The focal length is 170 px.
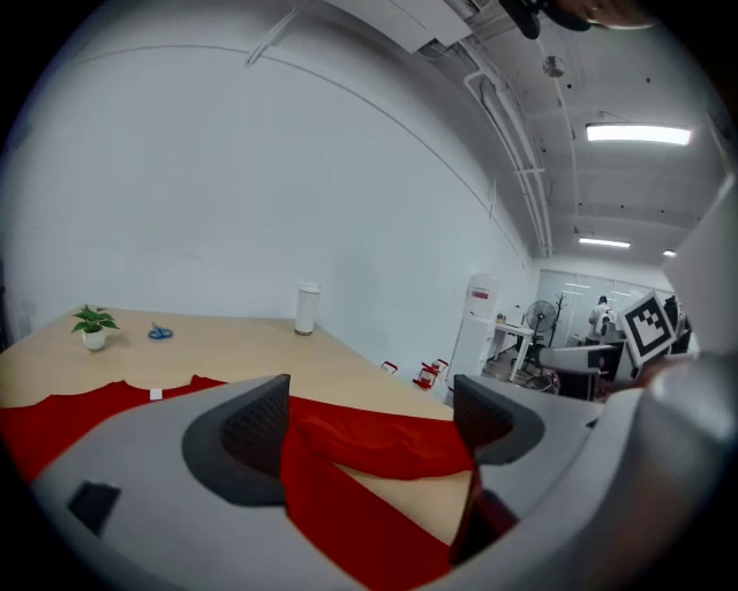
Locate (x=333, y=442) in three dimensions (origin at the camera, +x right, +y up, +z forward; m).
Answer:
(-0.052, -0.200, 0.190)

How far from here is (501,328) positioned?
2.210 meters

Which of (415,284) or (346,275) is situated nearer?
(346,275)

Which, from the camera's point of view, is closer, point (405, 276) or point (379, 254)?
point (379, 254)

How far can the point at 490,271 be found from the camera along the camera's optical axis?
6.573ft

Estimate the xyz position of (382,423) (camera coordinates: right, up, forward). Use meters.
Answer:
(0.017, -0.220, 0.258)

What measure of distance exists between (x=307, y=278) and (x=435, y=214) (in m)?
1.061

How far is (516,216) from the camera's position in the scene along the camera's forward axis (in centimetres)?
248.6

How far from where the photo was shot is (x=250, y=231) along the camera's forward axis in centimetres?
62.5

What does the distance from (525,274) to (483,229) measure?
9.246 ft

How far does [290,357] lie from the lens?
0.430 meters

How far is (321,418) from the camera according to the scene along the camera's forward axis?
0.240m

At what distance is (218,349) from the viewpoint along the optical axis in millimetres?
353

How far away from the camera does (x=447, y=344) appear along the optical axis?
63.77 inches

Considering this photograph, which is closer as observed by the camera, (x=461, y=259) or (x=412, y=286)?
(x=412, y=286)

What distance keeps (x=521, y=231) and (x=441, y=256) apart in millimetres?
3041

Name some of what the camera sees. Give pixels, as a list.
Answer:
- red cloth (347, 509)

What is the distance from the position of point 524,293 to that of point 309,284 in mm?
4873
